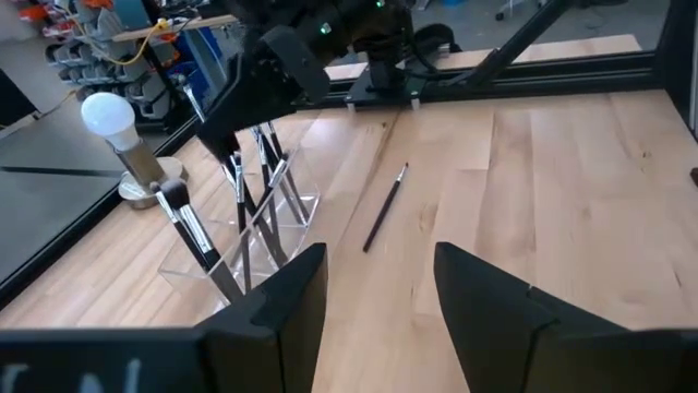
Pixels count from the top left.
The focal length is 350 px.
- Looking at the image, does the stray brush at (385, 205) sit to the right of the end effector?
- Yes
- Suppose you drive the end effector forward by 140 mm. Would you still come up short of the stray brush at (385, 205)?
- Yes
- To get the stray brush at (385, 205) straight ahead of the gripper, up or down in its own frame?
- Down
